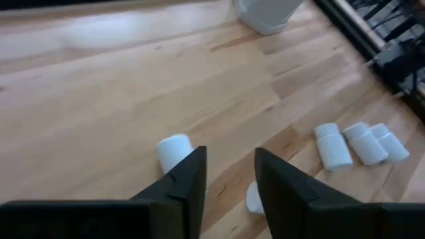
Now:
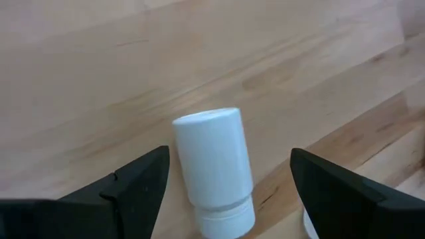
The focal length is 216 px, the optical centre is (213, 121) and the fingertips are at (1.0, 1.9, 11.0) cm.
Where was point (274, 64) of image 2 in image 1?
[207, 118]
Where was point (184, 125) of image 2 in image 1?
[161, 143]
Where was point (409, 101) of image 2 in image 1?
[298, 129]
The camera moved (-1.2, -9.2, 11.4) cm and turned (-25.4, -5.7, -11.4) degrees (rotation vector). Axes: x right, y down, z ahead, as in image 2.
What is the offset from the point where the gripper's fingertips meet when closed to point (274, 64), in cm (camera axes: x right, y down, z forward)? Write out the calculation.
In image 1: (207, 118)
Lens distortion: small
Without the rotation = (207, 118) rotated by (25.4, 5.7, 11.4) degrees = (241, 16)
Parallax in y = 16 - 64 = -48 px
Pixels from centre = 16 - 121 = -105 px
Depth = (focal length · move down - pixels from centre · move ahead) / parallax = (216 · (-9.2) - (-105) · 11.4) / (-48) = (-1987.2 - (-1197)) / (-48) = -790.2 / (-48) = 16.5 cm
Right of the camera = (x - centre x) · depth / focal length = (274 - 213) · 16.5 / 216 = 4.7 cm
Down from the camera = (y - centre y) · depth / focal length = (64 - 121) · 16.5 / 216 = -4.4 cm
Offset = (right, down, depth) - fingertips = (4.7, -4.4, 16.5) - (1.0, 1.9, 11.0) = (3.7, -6.3, 5.5) cm
Between the fingers? no
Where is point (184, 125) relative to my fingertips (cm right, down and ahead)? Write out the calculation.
In image 1: (161, 143)
Lens distortion: small
Without the rotation = (161, 143) rotated by (25.4, 5.7, 11.4) degrees = (187, 36)
Parallax in y = 36 - 125 = -89 px
Pixels from centre = 36 - 121 = -85 px
Depth = (focal length · move down - pixels from centre · move ahead) / parallax = (216 · (-9.2) - (-85) · 11.4) / (-89) = (-1987.2 - (-969)) / (-89) = -1018.2 / (-89) = 11.4 cm
Right of the camera = (x - centre x) · depth / focal length = (184 - 213) · 11.4 / 216 = -1.5 cm
Down from the camera = (y - centre y) · depth / focal length = (125 - 121) · 11.4 / 216 = 0.2 cm
Offset = (right, down, depth) - fingertips = (-1.5, 0.2, 11.4) - (1.0, 1.9, 11.0) = (-2.5, -1.7, 0.4) cm
Between the fingers? maybe
